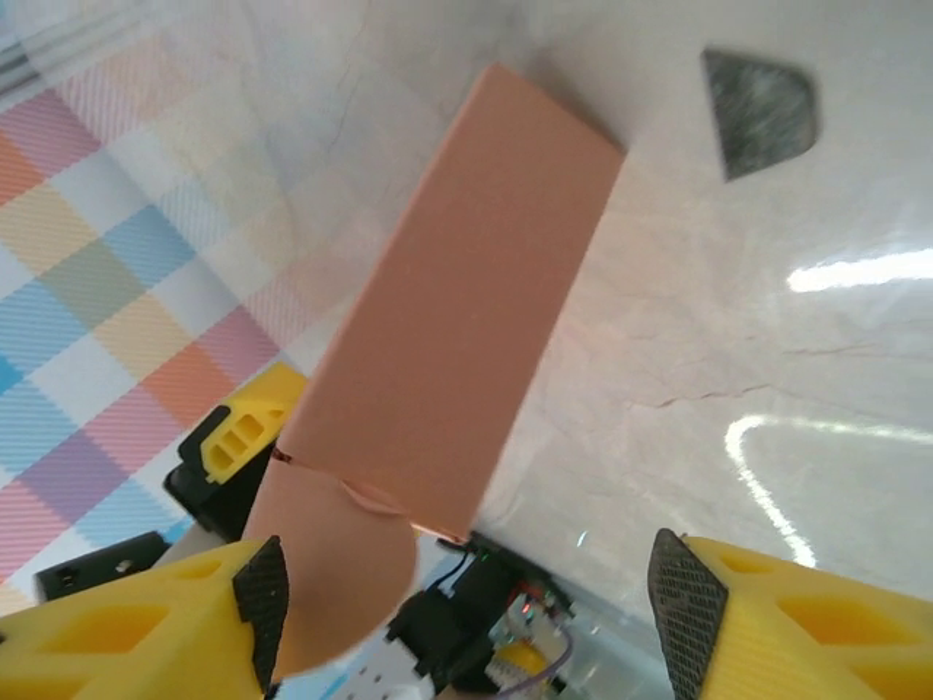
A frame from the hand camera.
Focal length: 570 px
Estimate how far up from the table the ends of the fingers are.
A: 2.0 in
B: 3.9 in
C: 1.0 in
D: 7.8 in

B

